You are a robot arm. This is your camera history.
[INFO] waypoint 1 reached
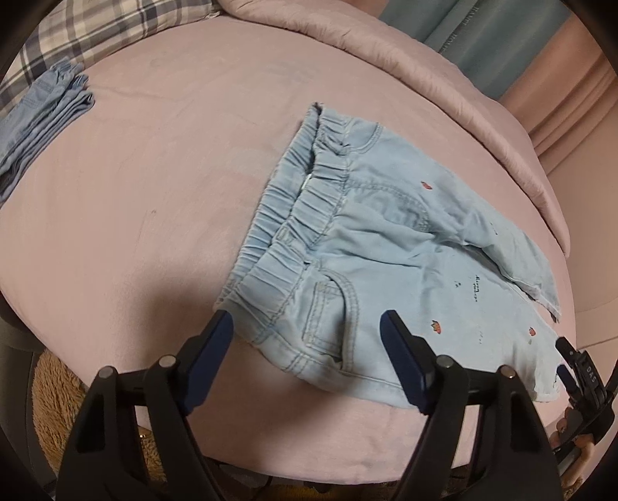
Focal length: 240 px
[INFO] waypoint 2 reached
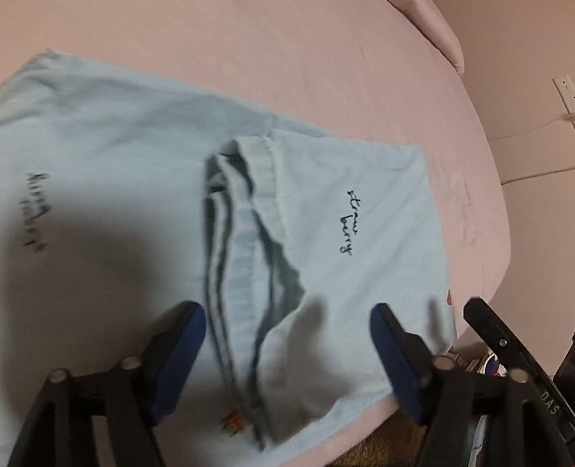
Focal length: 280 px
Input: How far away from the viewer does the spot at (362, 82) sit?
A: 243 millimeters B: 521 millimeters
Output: A
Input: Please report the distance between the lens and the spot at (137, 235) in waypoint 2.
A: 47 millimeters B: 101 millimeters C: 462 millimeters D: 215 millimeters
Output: B
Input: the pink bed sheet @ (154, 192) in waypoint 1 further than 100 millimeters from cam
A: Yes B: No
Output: A
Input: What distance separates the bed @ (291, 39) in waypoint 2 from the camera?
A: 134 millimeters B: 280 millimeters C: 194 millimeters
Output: C
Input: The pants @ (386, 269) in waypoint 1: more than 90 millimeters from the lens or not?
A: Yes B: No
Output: A
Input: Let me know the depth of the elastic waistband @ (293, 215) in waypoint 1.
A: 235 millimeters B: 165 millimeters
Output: B
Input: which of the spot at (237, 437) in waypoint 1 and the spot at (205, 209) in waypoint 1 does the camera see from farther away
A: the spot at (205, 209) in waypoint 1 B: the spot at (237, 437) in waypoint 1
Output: A
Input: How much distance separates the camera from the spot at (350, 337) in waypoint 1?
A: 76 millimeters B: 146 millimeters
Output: B
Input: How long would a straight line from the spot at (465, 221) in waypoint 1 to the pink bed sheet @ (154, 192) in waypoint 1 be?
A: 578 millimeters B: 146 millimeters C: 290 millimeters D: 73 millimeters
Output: C
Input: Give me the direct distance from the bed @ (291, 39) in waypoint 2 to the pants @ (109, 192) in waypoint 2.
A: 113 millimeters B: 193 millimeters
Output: B
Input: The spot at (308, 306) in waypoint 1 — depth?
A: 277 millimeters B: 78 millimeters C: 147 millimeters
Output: C
